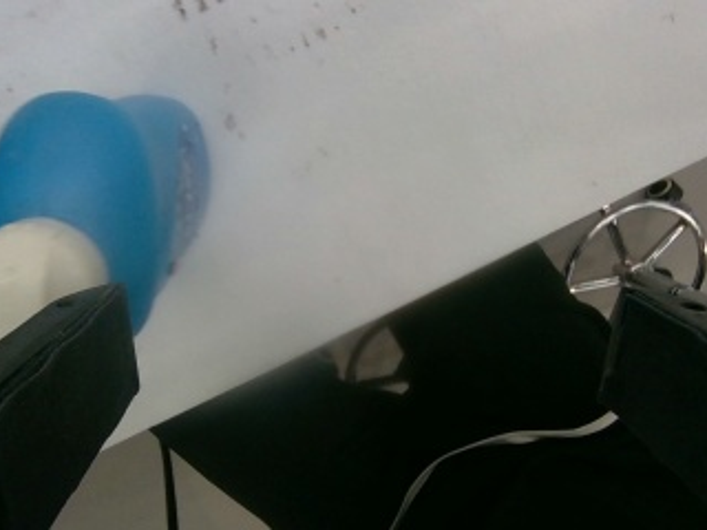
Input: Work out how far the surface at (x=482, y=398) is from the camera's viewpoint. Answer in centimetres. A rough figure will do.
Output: around 50 centimetres
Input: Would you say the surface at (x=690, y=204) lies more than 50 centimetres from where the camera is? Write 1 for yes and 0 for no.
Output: 1
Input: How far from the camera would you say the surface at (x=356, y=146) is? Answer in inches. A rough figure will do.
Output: around 12 inches
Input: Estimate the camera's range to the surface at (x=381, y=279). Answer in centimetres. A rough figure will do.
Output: around 33 centimetres
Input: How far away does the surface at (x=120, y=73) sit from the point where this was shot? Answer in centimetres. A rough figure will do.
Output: around 27 centimetres
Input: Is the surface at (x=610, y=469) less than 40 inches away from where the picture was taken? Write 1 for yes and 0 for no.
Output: 1
